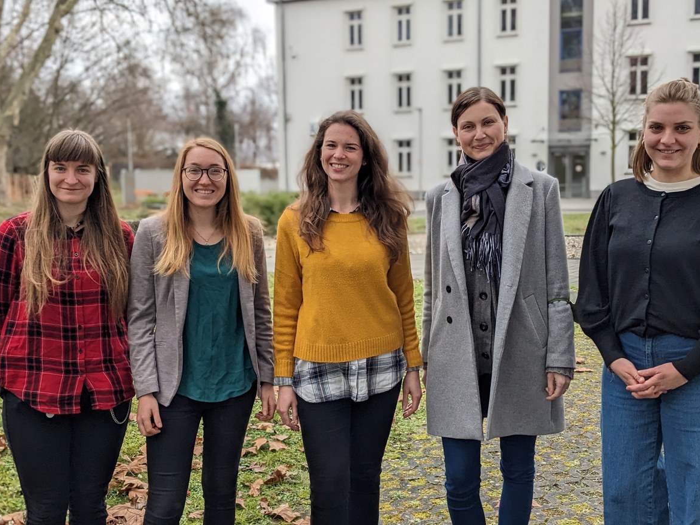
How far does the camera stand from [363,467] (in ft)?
9.78

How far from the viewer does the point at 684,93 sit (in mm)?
2581

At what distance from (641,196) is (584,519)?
201 centimetres

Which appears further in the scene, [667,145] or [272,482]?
[272,482]

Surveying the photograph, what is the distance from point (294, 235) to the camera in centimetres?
291

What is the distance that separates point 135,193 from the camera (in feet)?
110

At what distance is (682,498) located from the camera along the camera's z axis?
262cm

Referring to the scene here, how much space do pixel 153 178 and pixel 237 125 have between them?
2042cm

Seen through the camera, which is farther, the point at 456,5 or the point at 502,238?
the point at 456,5

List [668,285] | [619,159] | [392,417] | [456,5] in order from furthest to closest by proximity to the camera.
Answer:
1. [456,5]
2. [619,159]
3. [392,417]
4. [668,285]

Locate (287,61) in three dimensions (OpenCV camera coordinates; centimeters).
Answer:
(-295, -941, 3162)

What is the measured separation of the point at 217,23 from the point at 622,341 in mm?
21917

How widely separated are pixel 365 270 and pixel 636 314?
1093 millimetres

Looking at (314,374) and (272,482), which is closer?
(314,374)

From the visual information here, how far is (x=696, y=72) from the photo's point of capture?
237 inches

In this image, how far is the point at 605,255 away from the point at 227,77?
49.4 meters

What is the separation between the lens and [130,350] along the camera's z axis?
2.87m

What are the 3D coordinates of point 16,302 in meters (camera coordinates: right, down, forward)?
(-1.37, 0.17, 2.79)

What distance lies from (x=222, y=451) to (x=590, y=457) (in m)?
2.85

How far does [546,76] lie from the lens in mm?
30154

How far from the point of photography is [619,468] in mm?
2757

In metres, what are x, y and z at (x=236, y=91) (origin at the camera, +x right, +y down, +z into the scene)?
(-8.95, -13.42, 53.06)

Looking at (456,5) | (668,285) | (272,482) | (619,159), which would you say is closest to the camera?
(668,285)
